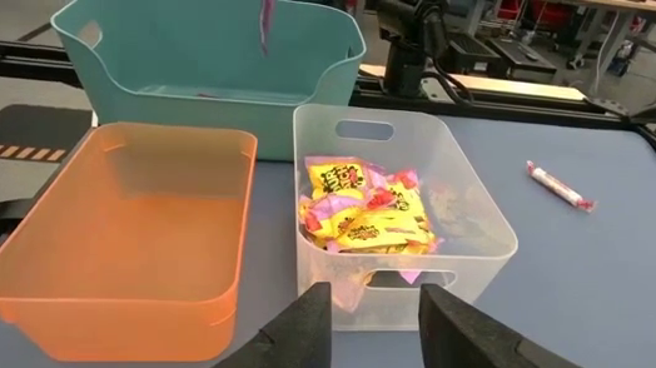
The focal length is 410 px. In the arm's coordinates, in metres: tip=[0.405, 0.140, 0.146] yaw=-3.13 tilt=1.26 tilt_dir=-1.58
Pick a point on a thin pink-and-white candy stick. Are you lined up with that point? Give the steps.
Thin pink-and-white candy stick: pixel (542, 177)
Going straight down, the gripper lands: below the picture
Gap right in the picture ≈ 0.234 m
Gap up in the picture ≈ 0.330 m
Picture right, in the arm's axes = (cos(yaw), sin(yaw)) = (cos(-3.13), sin(-3.13)) = (-1.000, -0.012)
Picture up, in the arm's axes = (-sin(yaw), cos(yaw)) = (0.012, -1.000)
Move = gap right · picture right + gap up · picture up = 0.234 · (-1.000, -0.012) + 0.330 · (0.012, -1.000) = (-0.230, -0.333) m
Goal = tip + move = (0.405, 0.140) + (-0.230, -0.333) = (0.175, -0.193) m
Distance to move = √((-0.230)² + (-0.333)²) = 0.405 m
Lined up (within 0.02 m)? 0.405 ≥ 0.02, so no
